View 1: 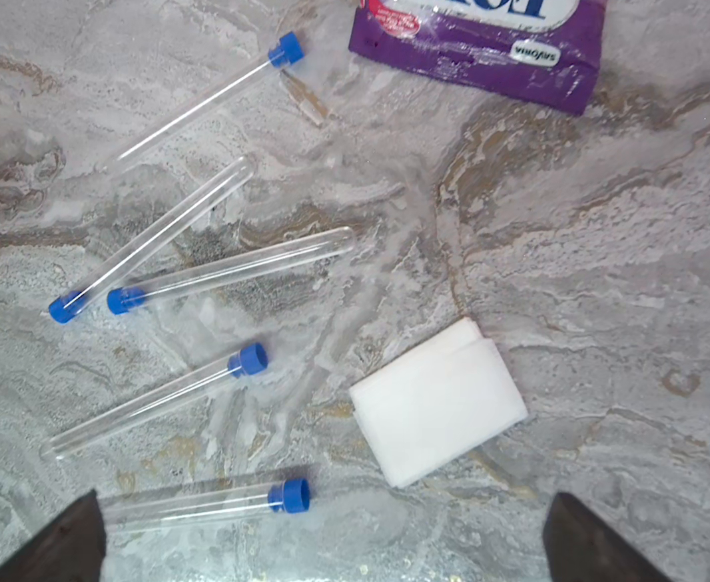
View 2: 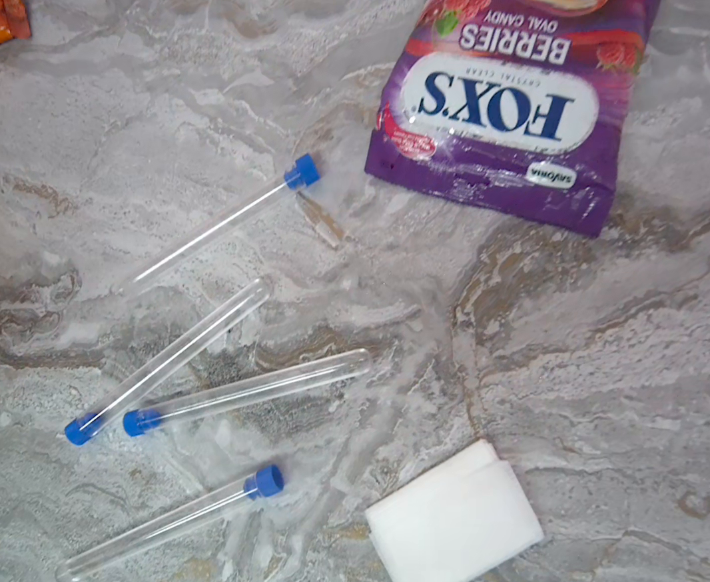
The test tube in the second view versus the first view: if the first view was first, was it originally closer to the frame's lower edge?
No
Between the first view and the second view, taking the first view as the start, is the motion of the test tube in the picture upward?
No
